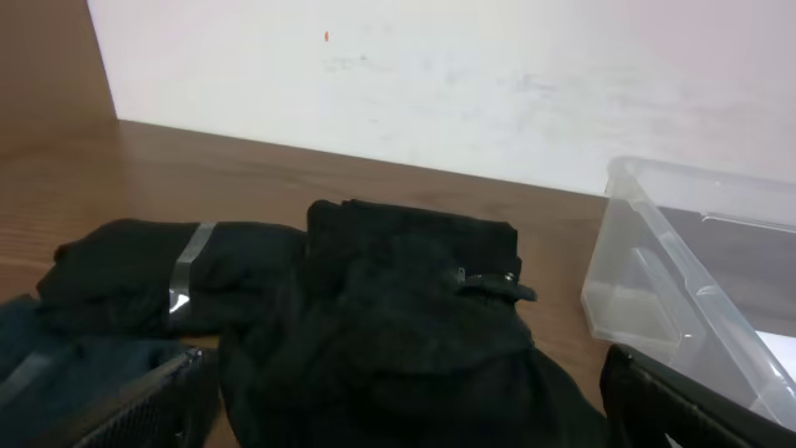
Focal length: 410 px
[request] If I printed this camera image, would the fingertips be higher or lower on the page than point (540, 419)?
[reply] In the camera image, the fingertips appear higher than point (540, 419).
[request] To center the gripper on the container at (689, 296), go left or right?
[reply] Right!
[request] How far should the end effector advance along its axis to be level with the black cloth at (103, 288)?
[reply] Looks like 14.9 cm.
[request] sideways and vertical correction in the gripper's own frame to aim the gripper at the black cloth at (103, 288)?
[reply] The gripper should go 19.7 cm to the left and 8.2 cm down.
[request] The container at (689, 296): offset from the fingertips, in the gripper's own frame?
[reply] The hand-frame displacement from the fingertips to the container at (689, 296) is 15.3 cm to the right, 5.5 cm down and 10.3 cm forward.
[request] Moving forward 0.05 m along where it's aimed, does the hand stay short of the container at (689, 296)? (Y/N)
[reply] Y
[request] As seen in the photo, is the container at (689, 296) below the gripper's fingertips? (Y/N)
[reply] N.
